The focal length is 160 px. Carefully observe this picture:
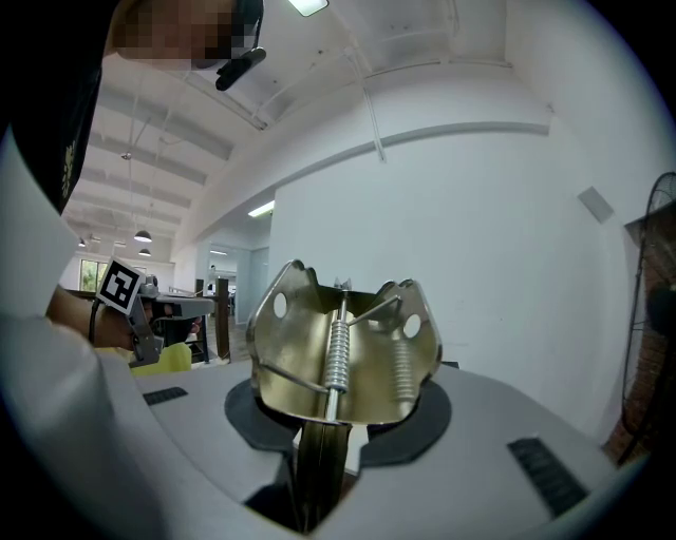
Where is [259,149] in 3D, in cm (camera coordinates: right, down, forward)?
(-109.9, -162.7, 171.5)

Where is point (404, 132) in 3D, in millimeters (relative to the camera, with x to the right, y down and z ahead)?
(408, -876, 790)

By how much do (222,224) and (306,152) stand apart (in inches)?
75.85

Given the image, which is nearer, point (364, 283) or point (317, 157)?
point (364, 283)

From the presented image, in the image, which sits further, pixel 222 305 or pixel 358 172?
pixel 222 305

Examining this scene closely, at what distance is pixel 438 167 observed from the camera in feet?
2.402

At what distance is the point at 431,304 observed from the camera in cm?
69.9

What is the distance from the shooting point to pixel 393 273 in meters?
0.809

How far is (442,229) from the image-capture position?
2.330 ft

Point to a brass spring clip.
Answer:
[340, 353]

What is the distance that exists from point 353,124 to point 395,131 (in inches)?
15.63

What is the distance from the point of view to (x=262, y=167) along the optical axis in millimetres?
1553

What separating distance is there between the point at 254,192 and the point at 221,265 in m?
4.011

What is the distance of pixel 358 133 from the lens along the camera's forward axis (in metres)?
0.964

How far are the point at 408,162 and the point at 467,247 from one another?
0.609 meters

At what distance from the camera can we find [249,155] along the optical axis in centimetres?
183.7

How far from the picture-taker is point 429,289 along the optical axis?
2.337ft

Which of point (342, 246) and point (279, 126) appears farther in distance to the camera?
point (279, 126)
